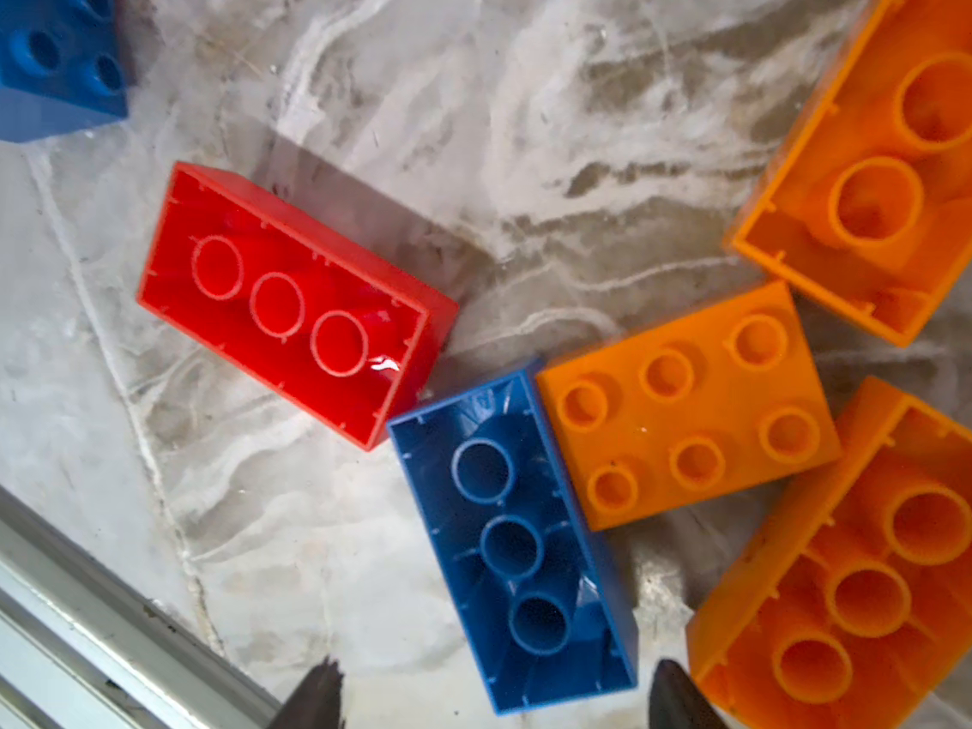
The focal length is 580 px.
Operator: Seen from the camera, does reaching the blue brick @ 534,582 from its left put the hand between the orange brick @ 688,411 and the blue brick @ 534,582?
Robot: No
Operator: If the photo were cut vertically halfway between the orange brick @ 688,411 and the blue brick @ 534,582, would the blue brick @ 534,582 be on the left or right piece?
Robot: Left
